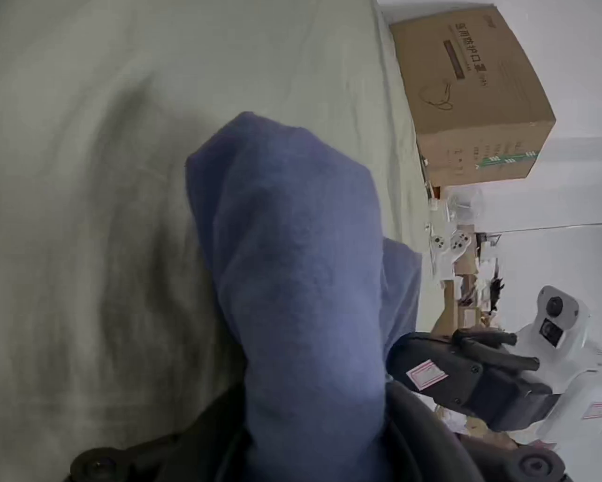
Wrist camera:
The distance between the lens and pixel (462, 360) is 5.0 inches.
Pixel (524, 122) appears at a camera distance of 22.7 inches.
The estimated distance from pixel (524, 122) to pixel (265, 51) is 34.6 inches.
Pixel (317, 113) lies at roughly 6.5 inches from the camera.
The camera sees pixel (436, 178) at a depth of 42.3 inches.
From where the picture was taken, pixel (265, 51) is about 4.8 inches away.
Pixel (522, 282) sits 88.9 inches from the camera.
